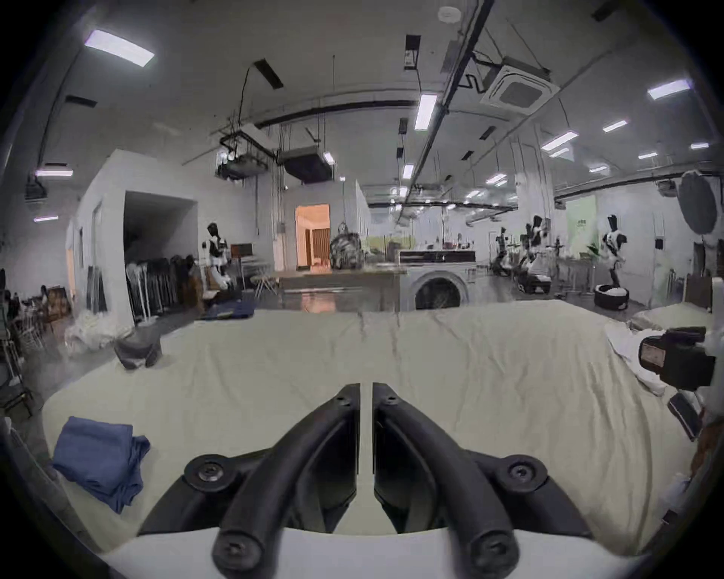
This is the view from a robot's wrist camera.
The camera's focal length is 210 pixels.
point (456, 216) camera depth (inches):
283
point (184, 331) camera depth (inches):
27
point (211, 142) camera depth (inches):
152
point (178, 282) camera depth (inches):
140
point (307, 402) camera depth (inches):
15
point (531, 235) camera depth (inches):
135
